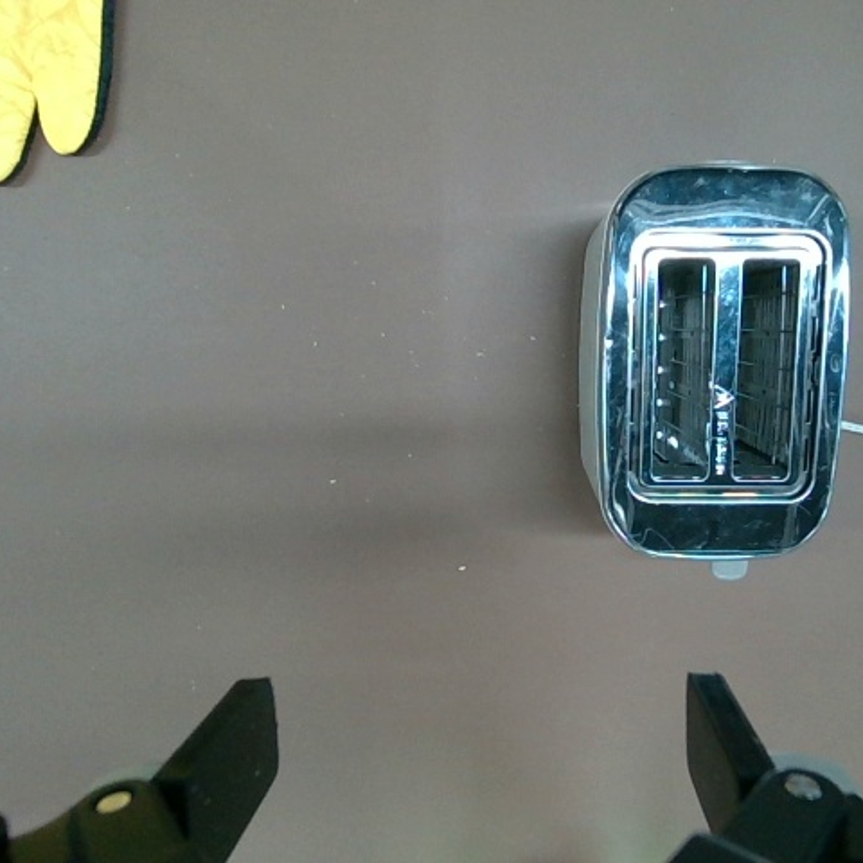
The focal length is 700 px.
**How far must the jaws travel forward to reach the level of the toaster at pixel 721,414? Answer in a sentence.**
The toaster at pixel 721,414 lies ahead of the gripper tips, along the gripper axis, by 11.1 inches.

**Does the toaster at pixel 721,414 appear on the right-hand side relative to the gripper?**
Yes.

